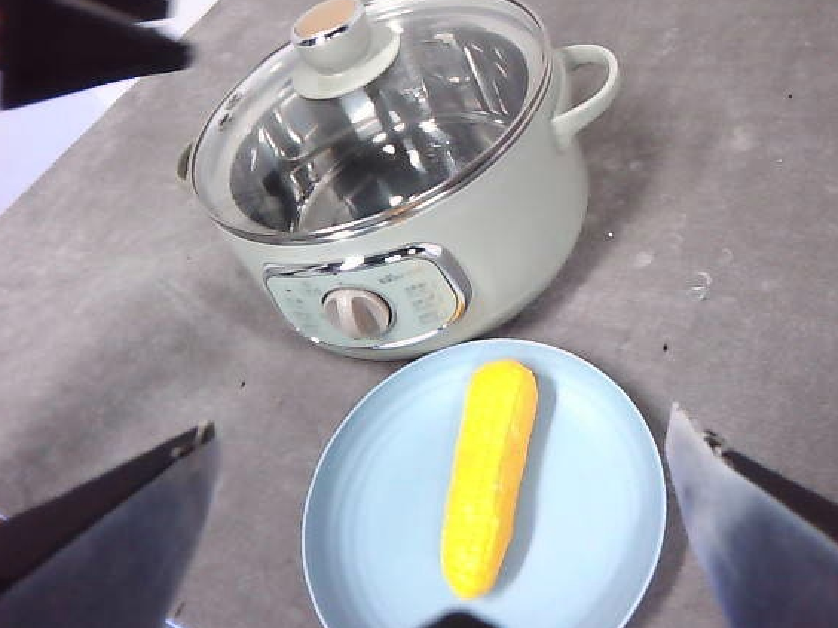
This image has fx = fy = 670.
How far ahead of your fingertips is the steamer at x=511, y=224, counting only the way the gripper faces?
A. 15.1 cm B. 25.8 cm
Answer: B. 25.8 cm
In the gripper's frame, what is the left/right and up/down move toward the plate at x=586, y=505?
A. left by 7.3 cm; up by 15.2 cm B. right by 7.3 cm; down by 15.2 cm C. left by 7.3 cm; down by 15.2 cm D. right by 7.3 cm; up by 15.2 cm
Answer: B. right by 7.3 cm; down by 15.2 cm
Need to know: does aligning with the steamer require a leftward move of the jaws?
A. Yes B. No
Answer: B. No
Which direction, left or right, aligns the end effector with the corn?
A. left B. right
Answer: B. right
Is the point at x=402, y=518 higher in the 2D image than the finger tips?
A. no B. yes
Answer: A. no
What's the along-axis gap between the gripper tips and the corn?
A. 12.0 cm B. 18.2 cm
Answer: B. 18.2 cm
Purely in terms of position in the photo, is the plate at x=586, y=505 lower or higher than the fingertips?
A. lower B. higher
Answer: A. lower
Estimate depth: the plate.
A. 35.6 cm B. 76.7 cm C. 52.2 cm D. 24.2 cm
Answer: A. 35.6 cm
